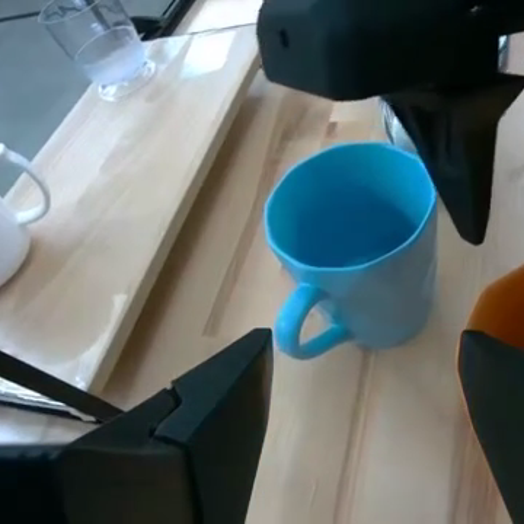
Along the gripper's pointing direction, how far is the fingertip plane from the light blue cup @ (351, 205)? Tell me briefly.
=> The approach depth from the fingertips to the light blue cup @ (351, 205) is about 18.7 centimetres.
